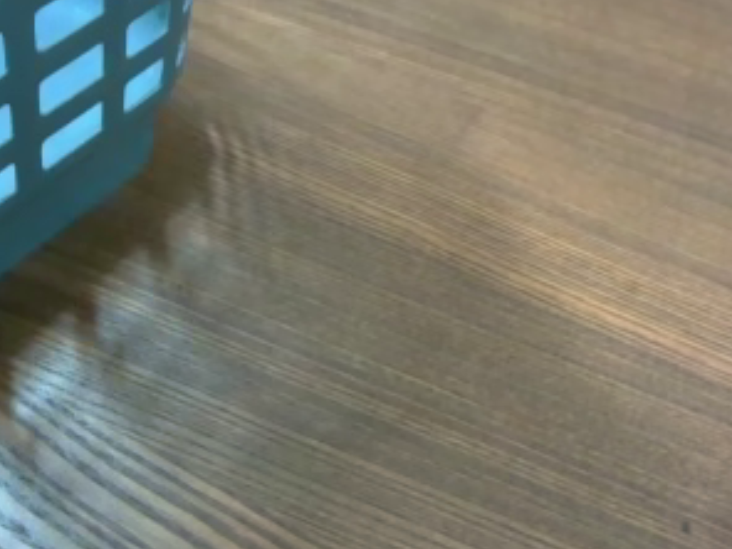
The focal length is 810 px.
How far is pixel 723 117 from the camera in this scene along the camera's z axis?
40.0cm

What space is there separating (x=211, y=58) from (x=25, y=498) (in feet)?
0.716

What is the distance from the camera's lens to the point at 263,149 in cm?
33.3

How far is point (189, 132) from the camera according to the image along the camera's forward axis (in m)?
0.333

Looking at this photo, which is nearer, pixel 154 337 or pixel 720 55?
pixel 154 337

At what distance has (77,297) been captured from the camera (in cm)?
27.1

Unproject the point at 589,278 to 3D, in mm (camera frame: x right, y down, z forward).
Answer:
(87, 1, 314)

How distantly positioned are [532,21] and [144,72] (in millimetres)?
243

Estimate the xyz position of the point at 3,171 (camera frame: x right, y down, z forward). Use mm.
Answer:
(-104, -30, 228)

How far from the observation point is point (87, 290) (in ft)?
0.897

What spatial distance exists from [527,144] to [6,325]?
0.752 ft

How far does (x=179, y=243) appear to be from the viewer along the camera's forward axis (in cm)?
29.3

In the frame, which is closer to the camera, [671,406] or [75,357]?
[75,357]

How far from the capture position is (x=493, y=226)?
0.324 meters

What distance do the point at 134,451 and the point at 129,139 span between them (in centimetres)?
11.2

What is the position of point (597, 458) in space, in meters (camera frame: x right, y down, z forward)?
(0.075, 0.060, 0.262)

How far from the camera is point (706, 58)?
43.5 cm

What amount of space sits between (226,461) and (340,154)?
147 mm

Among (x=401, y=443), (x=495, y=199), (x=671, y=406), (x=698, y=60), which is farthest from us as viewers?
(x=698, y=60)

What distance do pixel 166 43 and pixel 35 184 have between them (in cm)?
6.4

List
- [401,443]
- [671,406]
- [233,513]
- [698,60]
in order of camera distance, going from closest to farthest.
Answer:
[233,513], [401,443], [671,406], [698,60]

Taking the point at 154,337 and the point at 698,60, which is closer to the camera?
the point at 154,337

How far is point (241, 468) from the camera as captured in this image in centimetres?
24.1
